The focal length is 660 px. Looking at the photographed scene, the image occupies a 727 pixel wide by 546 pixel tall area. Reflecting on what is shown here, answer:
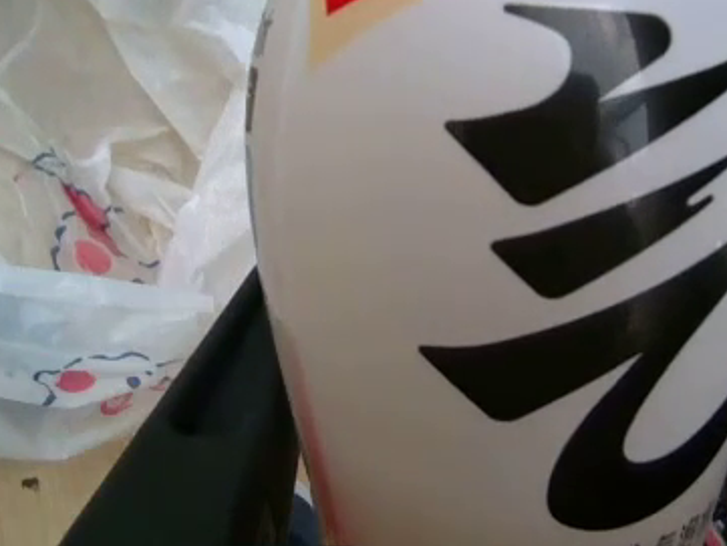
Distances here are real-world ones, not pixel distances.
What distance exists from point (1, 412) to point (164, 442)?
0.129m

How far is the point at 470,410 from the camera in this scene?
0.068 m

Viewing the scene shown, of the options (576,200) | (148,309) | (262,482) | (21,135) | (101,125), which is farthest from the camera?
(101,125)

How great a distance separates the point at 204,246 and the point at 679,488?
27.4 centimetres

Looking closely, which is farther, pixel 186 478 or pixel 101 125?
pixel 101 125

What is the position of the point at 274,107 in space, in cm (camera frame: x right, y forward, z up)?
(-0.9, 6.7, 1.7)

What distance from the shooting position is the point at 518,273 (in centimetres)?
6.1

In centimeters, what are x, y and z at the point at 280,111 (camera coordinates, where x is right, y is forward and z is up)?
(-0.8, 6.6, 1.6)

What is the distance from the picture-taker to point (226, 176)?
344 mm

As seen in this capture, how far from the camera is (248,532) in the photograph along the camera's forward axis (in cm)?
7.5

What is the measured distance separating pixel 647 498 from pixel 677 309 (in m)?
0.024

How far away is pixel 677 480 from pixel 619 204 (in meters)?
0.036

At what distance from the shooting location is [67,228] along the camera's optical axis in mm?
305

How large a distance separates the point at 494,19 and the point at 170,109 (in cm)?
37.2

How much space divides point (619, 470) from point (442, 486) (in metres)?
0.020

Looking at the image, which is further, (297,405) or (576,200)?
(297,405)

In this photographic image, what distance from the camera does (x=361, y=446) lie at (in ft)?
0.247

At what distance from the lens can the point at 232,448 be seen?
79mm

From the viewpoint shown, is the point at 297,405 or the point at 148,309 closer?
the point at 297,405

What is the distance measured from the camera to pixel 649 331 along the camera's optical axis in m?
0.063

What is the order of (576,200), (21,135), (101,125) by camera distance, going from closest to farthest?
(576,200), (21,135), (101,125)

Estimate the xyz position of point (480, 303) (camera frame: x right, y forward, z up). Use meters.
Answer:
(0.011, 0.063, -0.003)

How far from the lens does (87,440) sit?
0.212 metres
